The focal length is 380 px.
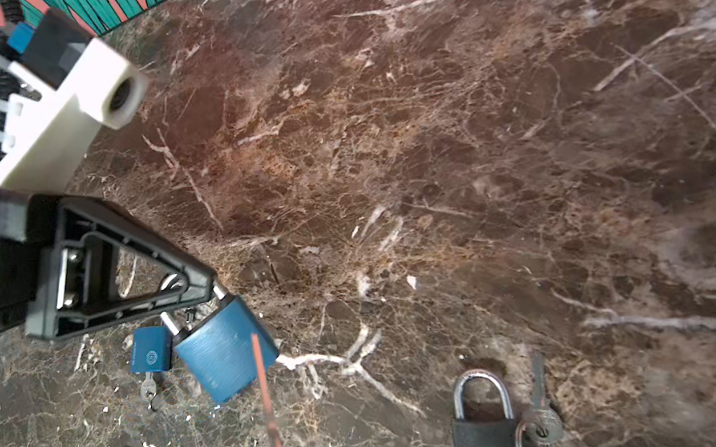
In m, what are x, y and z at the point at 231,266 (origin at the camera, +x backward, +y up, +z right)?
(-0.292, -0.033, -0.101)

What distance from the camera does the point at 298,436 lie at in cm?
23.5

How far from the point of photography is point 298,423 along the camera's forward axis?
0.778ft

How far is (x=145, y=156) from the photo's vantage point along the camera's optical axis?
0.374 m

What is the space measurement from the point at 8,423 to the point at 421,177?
18.89 inches

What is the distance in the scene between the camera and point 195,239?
31.5cm

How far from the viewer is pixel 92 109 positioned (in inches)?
6.69

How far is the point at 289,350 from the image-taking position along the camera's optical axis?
0.254m

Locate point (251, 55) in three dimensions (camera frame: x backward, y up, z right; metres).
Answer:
(-0.357, 0.146, -0.101)

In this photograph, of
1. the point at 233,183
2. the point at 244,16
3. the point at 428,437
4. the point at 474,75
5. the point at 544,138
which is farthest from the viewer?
the point at 244,16

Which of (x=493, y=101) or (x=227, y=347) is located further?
(x=493, y=101)

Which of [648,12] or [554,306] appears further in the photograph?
[648,12]

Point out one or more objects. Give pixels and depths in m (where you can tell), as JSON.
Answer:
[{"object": "blue padlock", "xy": [226, 354], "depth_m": 0.183}, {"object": "key", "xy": [267, 404]}]

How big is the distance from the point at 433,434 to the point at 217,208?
8.86 inches

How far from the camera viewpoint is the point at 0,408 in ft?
1.137

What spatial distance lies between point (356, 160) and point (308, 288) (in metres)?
0.091

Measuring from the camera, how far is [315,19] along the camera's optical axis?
33.8 centimetres

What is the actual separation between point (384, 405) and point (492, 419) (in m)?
0.055
